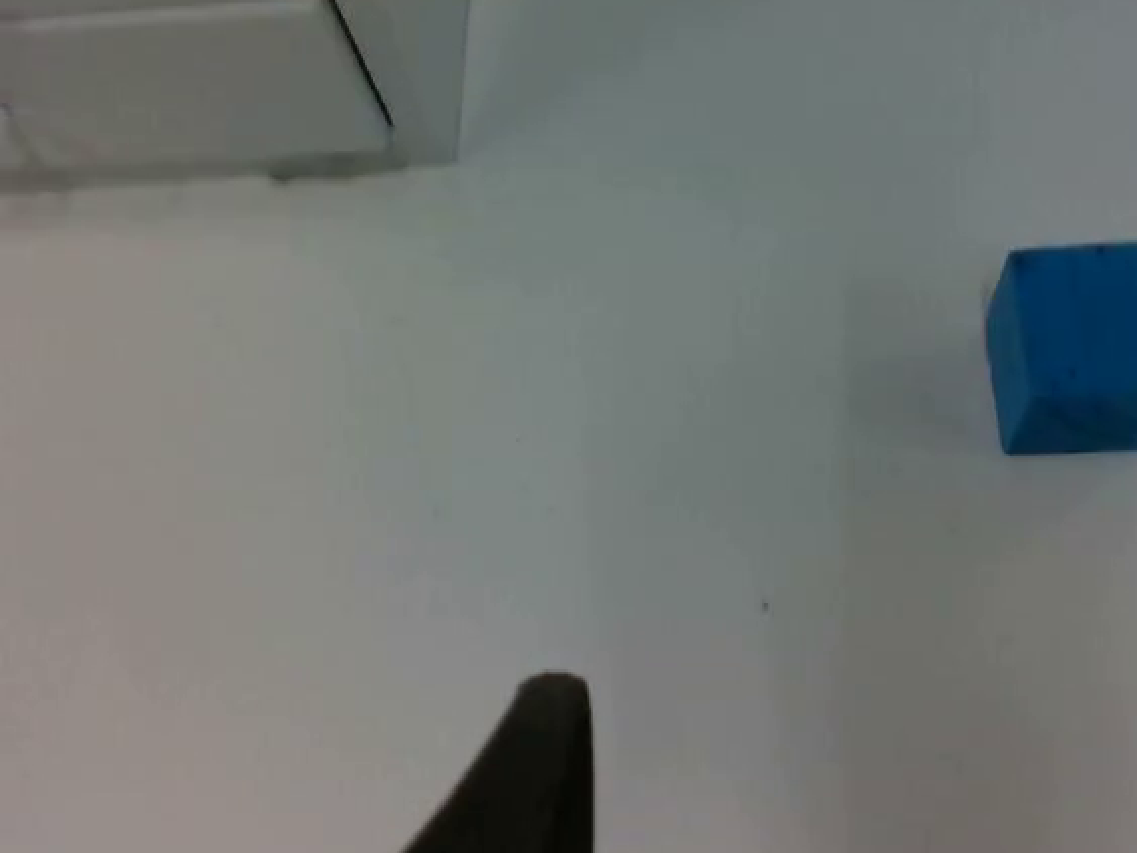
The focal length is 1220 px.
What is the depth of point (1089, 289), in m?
0.357
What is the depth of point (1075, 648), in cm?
36.7
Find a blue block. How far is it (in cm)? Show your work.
Location: (1095, 347)
Edges: (1091, 247), (1102, 450)
Apparent span = sqrt((1102 - 1091)^2 + (450 - 247)^2) = 203 px
Actual span ≈ 6.4 cm
Distance from the camera = focal length * actual span / apparent span = 1220 * 6.4 / 203 = 38.5 cm
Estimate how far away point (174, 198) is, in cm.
46.8
